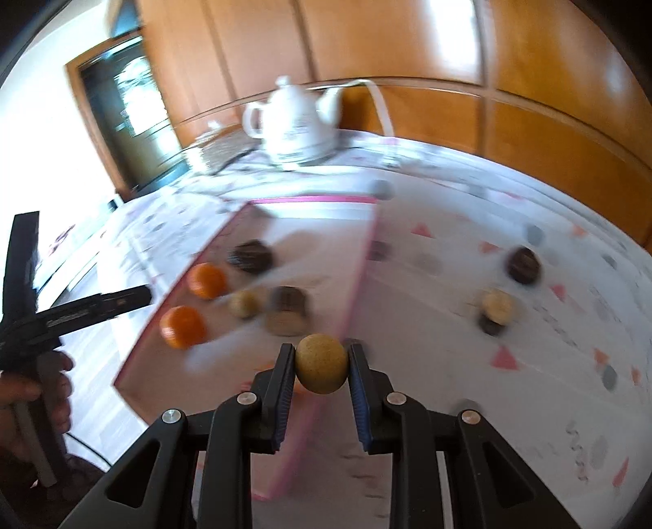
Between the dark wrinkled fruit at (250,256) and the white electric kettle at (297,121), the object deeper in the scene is the white electric kettle.
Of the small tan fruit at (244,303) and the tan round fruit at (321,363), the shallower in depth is the tan round fruit.
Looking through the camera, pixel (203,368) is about 19.9 cm away.
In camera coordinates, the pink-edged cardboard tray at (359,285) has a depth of 23.2 cm.
